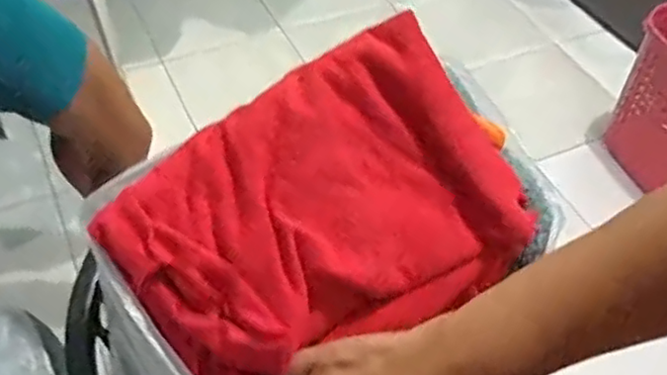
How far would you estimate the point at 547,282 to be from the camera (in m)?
0.319

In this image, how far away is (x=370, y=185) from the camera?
40.2 cm

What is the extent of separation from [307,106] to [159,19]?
6.923ft

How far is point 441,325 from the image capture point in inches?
13.37

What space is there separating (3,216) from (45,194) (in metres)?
0.138

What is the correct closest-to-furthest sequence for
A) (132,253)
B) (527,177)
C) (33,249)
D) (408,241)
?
(132,253) < (408,241) < (527,177) < (33,249)

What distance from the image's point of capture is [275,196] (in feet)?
1.250

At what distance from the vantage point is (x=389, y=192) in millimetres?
405

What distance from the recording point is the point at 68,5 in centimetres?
175.9

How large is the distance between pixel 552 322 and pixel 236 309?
0.167m

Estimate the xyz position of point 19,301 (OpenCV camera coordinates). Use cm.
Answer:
(-69.9, 25.3, 142.6)

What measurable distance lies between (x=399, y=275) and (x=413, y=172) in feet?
0.218

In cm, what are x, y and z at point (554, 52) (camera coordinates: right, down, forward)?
(74.3, -45.0, 220.2)

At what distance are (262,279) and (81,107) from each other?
30.85 inches

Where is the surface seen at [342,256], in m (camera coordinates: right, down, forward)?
(0.005, 0.042, 0.388)

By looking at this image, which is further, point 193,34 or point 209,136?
point 193,34

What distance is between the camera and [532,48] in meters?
2.270

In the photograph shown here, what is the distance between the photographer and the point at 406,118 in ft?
1.371

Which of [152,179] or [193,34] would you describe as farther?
[193,34]

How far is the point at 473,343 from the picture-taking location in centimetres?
31.9

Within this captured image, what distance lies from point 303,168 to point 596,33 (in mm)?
2135

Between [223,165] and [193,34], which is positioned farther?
[193,34]

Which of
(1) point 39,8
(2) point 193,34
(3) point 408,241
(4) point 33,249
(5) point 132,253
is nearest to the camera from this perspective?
(5) point 132,253
